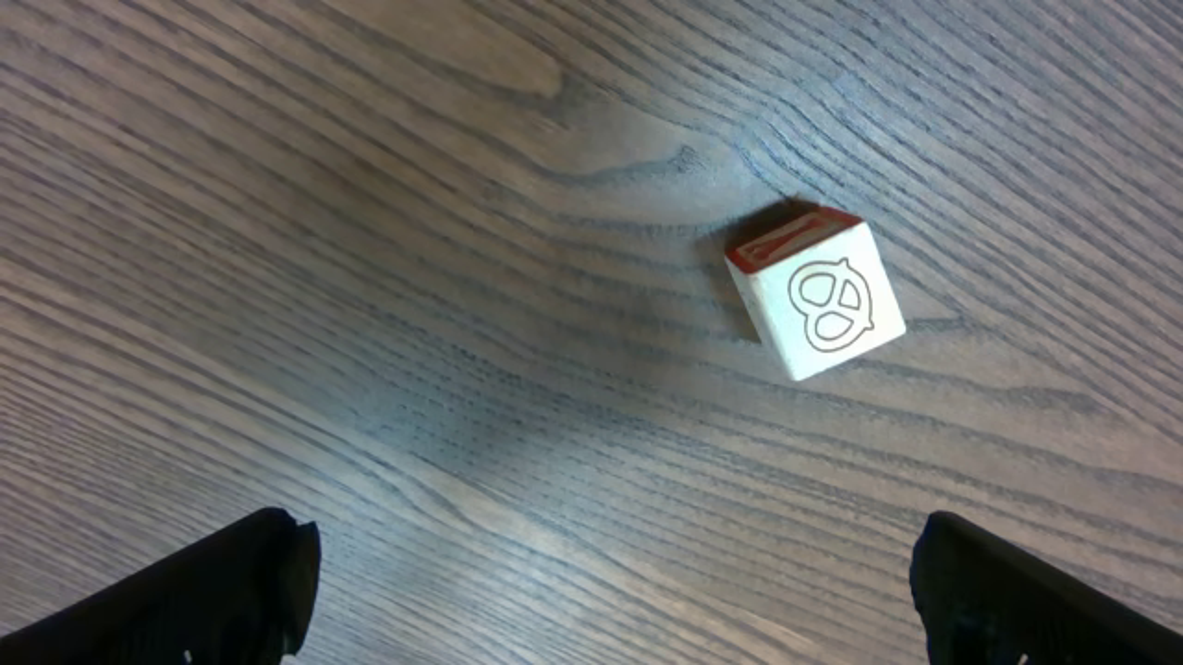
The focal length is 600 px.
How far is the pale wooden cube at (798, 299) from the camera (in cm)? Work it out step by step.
Actual size ≈ 3.2 cm
Endpoints: (752, 321), (880, 262)
Apparent size = √((880 − 752)² + (321 − 262)²) = 141 px
Depth = focal length × actual size / apparent size = 600 × 3.2 / 141 = 13.6 cm
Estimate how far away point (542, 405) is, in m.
0.18
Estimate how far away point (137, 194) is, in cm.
16.4
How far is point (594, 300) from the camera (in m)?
0.17
